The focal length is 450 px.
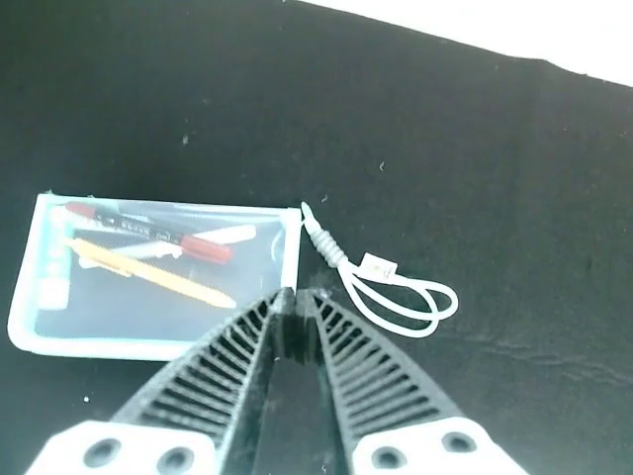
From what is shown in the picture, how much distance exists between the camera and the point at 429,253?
38.5 cm

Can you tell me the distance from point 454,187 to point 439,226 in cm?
4.2

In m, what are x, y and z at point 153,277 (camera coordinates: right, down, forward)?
(-0.135, 0.039, 0.377)

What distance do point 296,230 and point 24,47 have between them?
0.369 meters

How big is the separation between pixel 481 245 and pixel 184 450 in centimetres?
35.5

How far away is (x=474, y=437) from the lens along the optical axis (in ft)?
0.254

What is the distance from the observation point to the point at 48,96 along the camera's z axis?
0.457 m

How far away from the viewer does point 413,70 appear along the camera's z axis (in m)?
0.463

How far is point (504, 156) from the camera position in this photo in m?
0.422

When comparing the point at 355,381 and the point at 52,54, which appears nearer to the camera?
the point at 355,381

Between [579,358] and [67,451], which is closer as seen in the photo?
[67,451]

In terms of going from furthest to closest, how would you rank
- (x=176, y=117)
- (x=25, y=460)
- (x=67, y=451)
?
(x=176, y=117) → (x=25, y=460) → (x=67, y=451)

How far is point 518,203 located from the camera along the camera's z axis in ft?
1.325

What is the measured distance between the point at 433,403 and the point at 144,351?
1.018 feet

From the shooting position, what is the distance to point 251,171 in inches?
16.47

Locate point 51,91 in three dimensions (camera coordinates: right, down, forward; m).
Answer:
(-0.268, -0.142, 0.459)

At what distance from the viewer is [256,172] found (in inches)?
16.47

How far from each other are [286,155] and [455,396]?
252 mm

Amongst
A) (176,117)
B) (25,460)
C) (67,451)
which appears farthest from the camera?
(176,117)

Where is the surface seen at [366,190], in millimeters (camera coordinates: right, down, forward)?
(48, -37, 409)

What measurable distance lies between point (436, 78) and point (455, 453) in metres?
0.441

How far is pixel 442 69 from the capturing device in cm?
46.3

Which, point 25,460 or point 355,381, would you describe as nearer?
point 355,381
